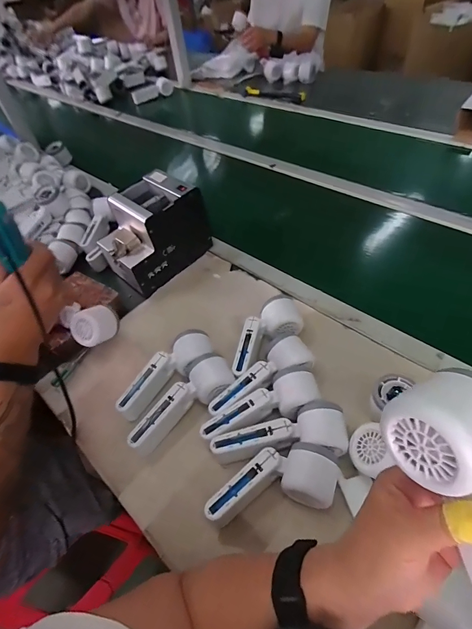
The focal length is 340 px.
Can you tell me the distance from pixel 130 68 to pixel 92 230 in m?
0.938

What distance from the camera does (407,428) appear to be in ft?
0.655

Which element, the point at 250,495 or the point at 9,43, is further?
the point at 9,43

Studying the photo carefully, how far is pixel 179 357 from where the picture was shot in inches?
20.32

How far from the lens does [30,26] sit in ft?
5.280

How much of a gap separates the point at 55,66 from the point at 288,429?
5.757ft

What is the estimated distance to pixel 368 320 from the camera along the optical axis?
0.557 metres

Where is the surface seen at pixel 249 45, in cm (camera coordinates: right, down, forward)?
(5.1, -103.4, 130.8)

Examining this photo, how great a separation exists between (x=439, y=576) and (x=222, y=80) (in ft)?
4.930

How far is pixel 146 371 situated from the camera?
49.9 cm

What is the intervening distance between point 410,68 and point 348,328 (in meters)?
2.298

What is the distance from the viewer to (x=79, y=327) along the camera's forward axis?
51.1 centimetres

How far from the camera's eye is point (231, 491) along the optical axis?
0.386 metres

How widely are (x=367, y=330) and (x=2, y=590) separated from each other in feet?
2.291

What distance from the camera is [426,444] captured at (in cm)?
19.2

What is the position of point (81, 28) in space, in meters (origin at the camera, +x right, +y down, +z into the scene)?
(-0.802, -1.484, 1.767)

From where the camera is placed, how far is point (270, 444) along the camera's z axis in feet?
1.369

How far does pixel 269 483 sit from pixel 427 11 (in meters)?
2.622

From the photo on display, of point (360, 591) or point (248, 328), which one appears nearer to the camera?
point (360, 591)

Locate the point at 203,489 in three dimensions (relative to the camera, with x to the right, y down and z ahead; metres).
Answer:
(-0.041, 0.219, 0.426)

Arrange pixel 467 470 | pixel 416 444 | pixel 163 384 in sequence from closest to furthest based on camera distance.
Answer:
1. pixel 467 470
2. pixel 416 444
3. pixel 163 384

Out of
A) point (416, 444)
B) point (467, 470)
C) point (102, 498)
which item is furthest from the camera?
point (102, 498)
